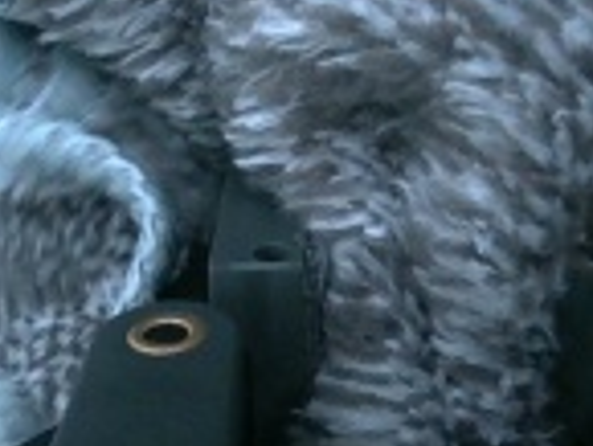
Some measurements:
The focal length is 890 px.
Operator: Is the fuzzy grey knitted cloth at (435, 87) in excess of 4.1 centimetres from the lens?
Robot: Yes
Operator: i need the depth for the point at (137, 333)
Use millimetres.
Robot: Around 79 millimetres
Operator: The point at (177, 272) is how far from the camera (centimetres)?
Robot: Around 9.7 centimetres
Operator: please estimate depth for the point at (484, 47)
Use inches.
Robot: Around 3.1 inches
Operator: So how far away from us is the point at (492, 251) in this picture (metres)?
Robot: Around 0.080 metres
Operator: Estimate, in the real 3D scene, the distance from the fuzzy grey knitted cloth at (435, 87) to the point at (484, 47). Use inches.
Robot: Around 0.2 inches
